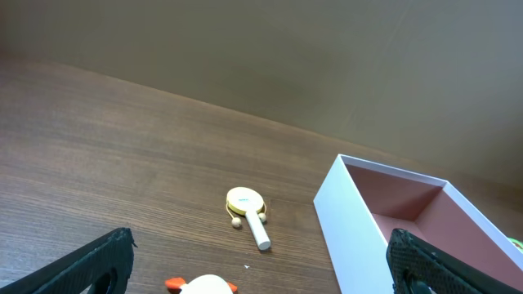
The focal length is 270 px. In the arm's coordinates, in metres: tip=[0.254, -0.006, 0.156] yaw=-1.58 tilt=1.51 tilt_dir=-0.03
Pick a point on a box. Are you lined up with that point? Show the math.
Box: pixel (374, 198)
Going straight down, the gripper lands: below the image
Offset right in the image ≈ 0.221 m
Offset up in the image ≈ 0.247 m
Image right, in the arm's axes = (cos(yaw), sin(yaw)) = (cos(-1.58), sin(-1.58)) = (-0.009, -1.000)
Image up, in the arm's axes = (-sin(yaw), cos(yaw)) = (1.000, -0.009)
Move = offset right × image right + offset up × image up = 0.221 × (-0.009, -1.000) + 0.247 × (1.000, -0.009) = (0.245, -0.223) m
Target = tip + move = (0.254, -0.006) + (0.245, -0.223) = (0.499, -0.229) m
Distance to move = √(0.245² + (-0.223)²) = 0.331 m
Lined up (within 0.02 m)? 0.331 ≥ 0.02, so no
